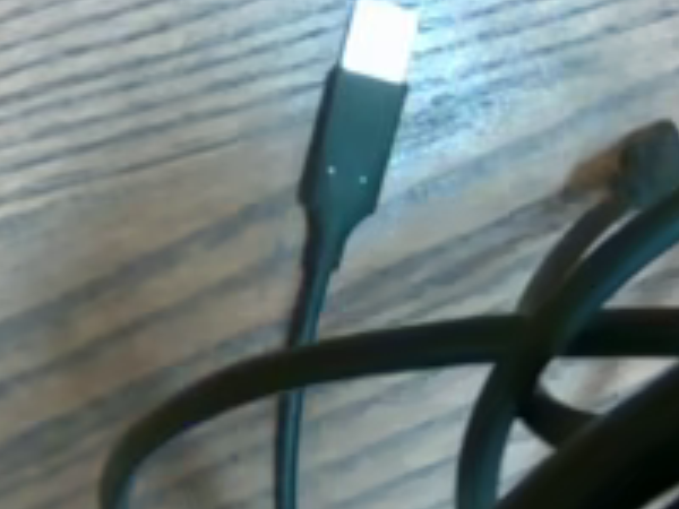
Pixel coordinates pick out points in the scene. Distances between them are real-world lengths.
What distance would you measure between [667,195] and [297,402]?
81 mm

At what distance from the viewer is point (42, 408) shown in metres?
0.21

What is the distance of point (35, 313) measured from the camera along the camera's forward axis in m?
0.21

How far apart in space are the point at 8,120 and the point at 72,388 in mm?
51

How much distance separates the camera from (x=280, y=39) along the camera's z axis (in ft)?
0.69

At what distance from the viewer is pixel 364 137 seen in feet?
0.69

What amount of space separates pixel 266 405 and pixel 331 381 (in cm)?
1.3

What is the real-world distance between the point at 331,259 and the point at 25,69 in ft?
0.22

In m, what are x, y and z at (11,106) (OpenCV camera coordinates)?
(-0.060, -0.027, 0.209)

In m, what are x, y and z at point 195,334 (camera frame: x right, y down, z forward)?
(-0.028, 0.016, 0.212)

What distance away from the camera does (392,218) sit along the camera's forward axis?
0.21m

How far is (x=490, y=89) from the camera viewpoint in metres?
0.21

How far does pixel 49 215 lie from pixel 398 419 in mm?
77

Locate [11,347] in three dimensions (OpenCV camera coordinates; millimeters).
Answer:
(-62, 18, 211)

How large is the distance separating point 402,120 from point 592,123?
0.120ft

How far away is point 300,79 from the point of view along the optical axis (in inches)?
8.32

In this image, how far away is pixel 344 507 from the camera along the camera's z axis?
215mm

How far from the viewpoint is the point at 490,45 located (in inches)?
8.38
